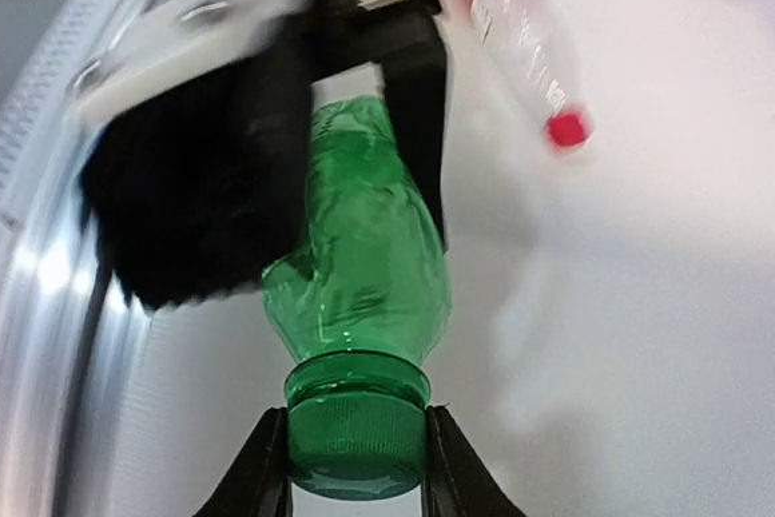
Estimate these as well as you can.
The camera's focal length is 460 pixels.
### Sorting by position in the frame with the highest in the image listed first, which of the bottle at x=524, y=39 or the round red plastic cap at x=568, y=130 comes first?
the bottle

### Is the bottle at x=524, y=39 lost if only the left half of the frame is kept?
yes

